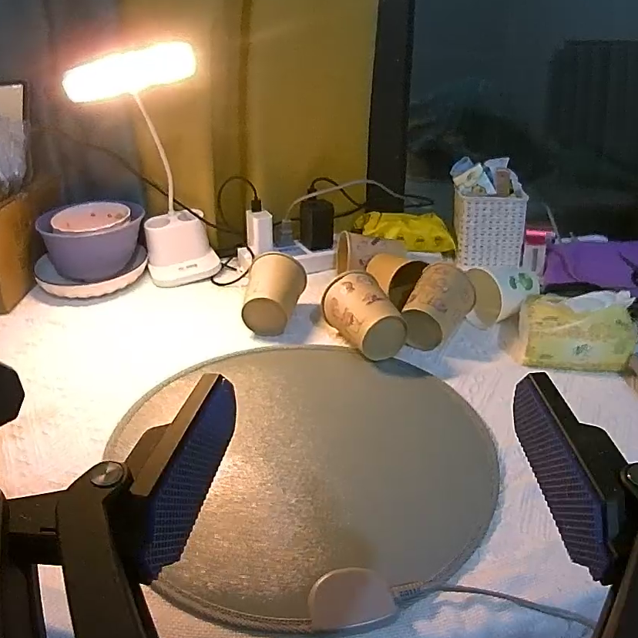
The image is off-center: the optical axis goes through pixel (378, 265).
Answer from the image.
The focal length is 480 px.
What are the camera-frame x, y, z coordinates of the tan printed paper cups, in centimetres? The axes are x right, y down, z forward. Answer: -0.9, 6.4, 46.2
